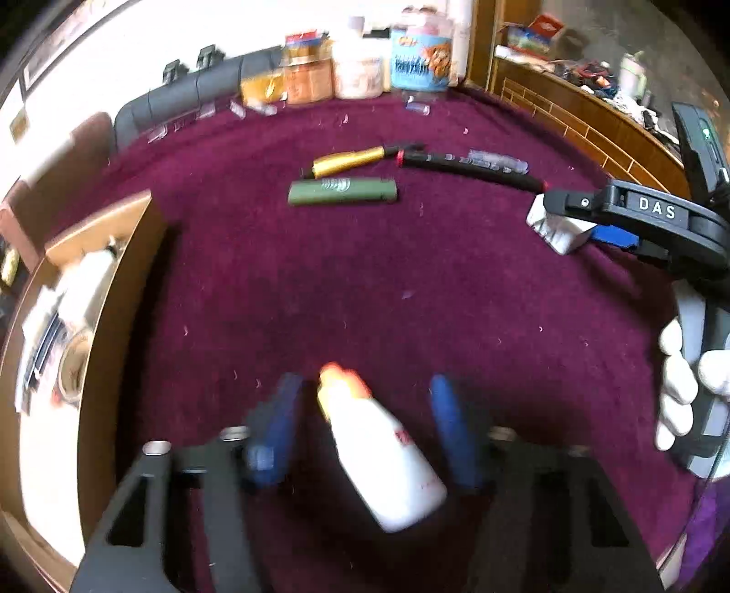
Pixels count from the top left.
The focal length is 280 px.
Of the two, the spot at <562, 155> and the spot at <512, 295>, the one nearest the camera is the spot at <512, 295>.
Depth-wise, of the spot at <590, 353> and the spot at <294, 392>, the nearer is the spot at <294, 392>.
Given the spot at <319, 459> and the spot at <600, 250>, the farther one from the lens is the spot at <600, 250>.
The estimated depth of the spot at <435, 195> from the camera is 20 cm.
